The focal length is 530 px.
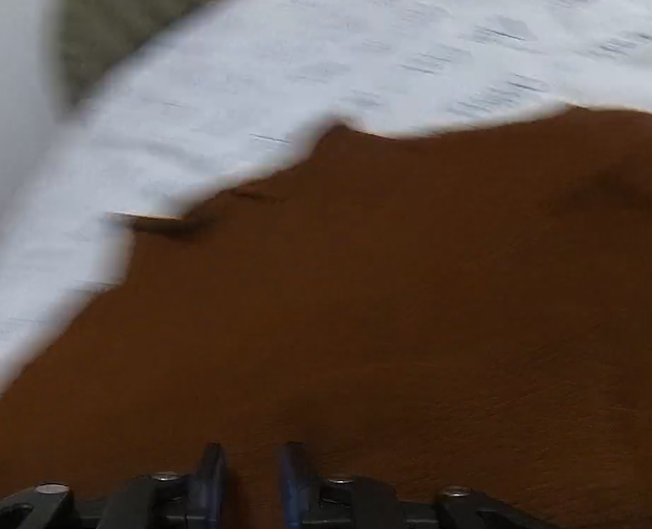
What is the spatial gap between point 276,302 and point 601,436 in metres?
0.145

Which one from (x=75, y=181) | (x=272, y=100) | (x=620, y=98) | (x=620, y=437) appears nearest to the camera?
(x=620, y=437)

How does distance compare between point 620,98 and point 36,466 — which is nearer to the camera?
point 620,98

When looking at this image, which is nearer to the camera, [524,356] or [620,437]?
[620,437]

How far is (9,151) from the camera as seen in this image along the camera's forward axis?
1.039m

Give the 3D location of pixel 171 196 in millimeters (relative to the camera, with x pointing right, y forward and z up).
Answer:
(-111, 368, 51)

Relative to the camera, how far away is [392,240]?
0.699ft

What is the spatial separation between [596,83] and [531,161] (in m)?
0.070

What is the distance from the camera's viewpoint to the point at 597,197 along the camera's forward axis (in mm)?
167

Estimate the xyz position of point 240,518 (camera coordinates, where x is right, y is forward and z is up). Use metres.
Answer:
(-0.024, 0.139, -0.074)

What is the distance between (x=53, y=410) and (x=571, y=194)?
28.0 centimetres

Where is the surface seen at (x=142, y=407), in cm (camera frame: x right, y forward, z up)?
(-8.4, 22.3, -6.5)

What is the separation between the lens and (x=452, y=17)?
0.335m

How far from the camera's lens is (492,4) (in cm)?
31.8

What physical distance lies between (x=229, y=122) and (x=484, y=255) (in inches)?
11.01

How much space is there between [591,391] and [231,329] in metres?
0.154

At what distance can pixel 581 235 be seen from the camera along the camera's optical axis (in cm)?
16.3

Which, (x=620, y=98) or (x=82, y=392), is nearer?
(x=620, y=98)

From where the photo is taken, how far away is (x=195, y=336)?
24.0 centimetres

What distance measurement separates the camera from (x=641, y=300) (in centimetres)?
13.5

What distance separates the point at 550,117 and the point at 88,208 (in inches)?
15.47

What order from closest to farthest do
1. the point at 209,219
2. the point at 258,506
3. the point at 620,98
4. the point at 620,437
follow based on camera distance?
the point at 620,437
the point at 258,506
the point at 620,98
the point at 209,219

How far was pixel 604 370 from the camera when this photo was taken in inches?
5.03
